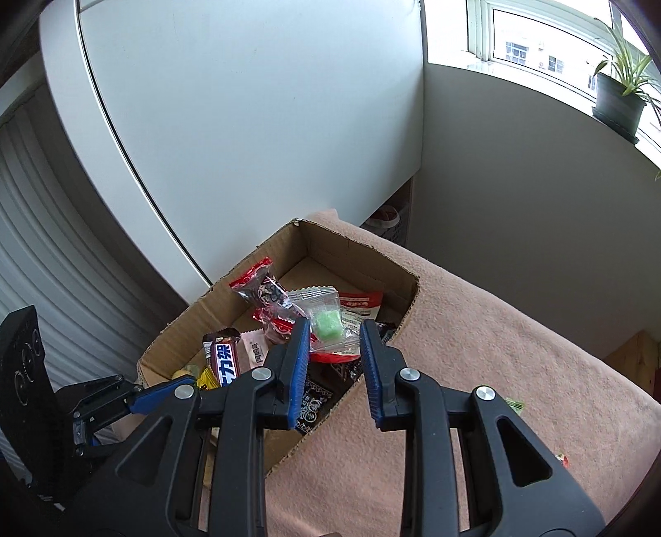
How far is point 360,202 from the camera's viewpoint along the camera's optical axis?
1.675 ft

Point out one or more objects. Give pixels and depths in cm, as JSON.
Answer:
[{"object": "green candy", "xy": [326, 320], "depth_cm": 11.6}]

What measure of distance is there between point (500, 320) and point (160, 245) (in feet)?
1.243

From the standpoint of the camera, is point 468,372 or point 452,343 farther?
point 452,343

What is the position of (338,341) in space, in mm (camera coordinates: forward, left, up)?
(118, -3, -39)

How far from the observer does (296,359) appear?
8.6 cm

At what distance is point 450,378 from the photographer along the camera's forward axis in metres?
0.209

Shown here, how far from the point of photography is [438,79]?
0.454 m

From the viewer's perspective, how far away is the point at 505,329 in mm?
226

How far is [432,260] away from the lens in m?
0.875

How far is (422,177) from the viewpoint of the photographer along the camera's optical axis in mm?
692

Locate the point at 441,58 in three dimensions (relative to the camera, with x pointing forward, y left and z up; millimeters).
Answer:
(445, -278, 512)

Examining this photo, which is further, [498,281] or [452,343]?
[498,281]

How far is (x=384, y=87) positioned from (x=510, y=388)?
51.0 cm

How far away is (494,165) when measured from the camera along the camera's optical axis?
504 mm

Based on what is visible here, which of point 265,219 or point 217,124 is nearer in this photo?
point 217,124

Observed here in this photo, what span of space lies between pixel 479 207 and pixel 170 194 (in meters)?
0.702

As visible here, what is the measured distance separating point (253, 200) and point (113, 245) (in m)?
0.233
